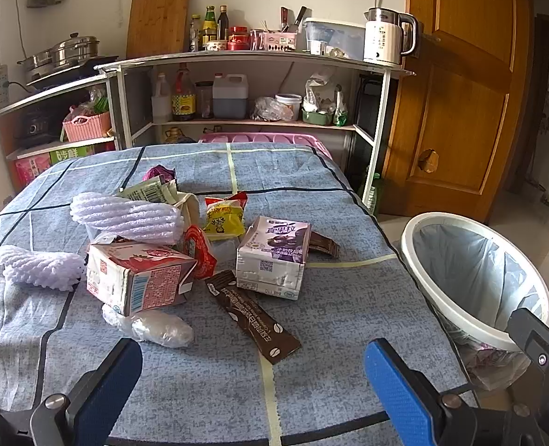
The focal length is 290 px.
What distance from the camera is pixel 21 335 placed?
15.0 centimetres

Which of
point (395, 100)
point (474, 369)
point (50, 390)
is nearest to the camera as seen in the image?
point (50, 390)

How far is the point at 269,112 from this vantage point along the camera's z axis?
48.96 inches

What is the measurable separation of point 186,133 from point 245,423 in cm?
141.9

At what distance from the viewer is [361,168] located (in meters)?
1.36

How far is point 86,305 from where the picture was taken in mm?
203

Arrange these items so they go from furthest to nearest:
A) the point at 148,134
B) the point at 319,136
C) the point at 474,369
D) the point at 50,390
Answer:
the point at 319,136 → the point at 148,134 → the point at 474,369 → the point at 50,390

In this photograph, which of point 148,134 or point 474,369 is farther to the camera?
point 148,134

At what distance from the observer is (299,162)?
0.49 m

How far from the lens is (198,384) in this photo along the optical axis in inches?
6.05

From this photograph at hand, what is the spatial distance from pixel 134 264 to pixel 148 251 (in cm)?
3.6

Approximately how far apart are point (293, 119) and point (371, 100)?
0.39m

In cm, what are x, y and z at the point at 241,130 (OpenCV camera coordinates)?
(-15.2, -45.1, 133.3)

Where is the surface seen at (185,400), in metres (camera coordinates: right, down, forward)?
(-0.053, 0.107, 0.144)

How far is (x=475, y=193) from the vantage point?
51.82 inches

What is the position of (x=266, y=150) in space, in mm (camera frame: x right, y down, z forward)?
(-14, -136, 523)

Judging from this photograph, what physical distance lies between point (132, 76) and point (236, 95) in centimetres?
47.8

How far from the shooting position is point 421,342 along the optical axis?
19.5cm

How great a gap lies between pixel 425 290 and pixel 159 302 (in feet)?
0.81

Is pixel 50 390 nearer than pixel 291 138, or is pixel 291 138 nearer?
pixel 50 390

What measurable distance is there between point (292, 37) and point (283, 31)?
7.2 centimetres

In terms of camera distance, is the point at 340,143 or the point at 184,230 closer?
the point at 184,230

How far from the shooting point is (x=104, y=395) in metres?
0.06
